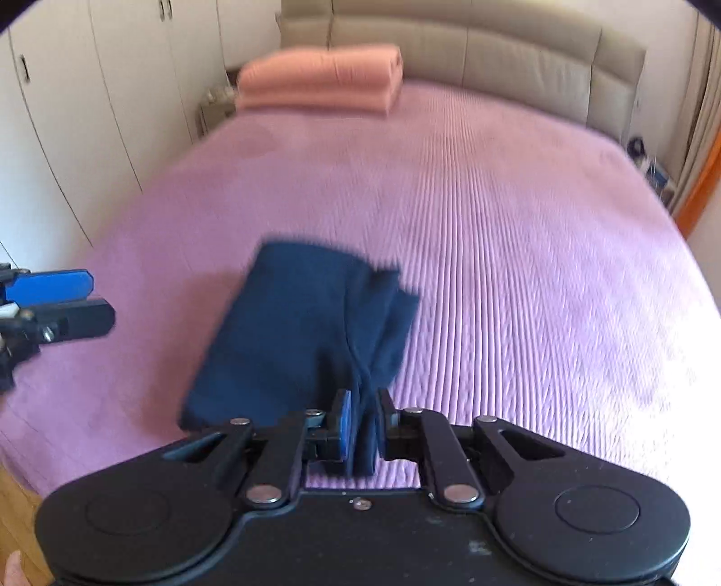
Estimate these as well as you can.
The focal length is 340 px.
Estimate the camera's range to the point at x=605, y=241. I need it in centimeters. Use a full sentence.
The range from the camera to the point at x=605, y=241 is 70.6 cm.

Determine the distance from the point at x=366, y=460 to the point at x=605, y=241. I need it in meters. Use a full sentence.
The point at x=366, y=460 and the point at x=605, y=241 are 0.809 m apart.

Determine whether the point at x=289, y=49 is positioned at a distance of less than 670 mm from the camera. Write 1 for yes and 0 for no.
0

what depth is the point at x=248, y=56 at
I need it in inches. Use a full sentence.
From the lens, the point at x=248, y=56 is about 50.7 in away.

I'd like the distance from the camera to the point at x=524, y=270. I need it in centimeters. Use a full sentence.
In camera coordinates, the point at x=524, y=270 has a depth of 61.9 cm.

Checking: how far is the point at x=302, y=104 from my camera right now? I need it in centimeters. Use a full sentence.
Along the camera's viewing axis, the point at x=302, y=104 is 101.9 cm out.

